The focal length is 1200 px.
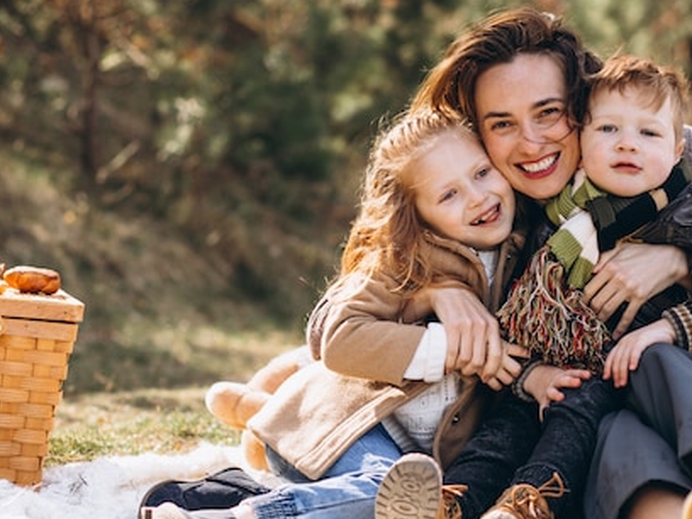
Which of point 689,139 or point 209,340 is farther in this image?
point 209,340

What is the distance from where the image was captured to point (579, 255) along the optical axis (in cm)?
309

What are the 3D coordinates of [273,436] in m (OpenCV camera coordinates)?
(-0.19, 0.47, 3.21)

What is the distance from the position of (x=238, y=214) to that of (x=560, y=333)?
517 centimetres

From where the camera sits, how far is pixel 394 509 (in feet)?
8.63

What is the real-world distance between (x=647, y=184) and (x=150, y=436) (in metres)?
2.07

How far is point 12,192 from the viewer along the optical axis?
7296 millimetres

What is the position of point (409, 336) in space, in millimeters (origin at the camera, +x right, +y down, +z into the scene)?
(162, 196, 3035)

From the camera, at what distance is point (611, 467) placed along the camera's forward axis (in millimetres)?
2729

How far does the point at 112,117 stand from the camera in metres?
8.60

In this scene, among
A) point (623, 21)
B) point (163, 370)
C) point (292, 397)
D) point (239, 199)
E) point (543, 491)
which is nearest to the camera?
point (543, 491)

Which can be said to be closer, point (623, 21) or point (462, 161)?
point (462, 161)

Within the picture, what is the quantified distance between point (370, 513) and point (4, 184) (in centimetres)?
501

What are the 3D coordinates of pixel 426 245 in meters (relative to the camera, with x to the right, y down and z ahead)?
(0.22, -0.04, 3.21)

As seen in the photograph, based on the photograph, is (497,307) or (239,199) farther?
(239,199)

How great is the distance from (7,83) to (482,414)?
4766 mm

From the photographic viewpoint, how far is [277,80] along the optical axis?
24.6ft

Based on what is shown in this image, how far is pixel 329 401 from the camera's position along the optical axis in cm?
319

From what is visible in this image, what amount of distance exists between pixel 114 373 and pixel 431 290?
280cm

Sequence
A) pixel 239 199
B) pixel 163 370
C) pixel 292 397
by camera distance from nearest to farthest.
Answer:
1. pixel 292 397
2. pixel 163 370
3. pixel 239 199

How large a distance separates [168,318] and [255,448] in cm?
353

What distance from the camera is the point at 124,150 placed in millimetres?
8215

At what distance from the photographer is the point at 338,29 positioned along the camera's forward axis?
7978mm
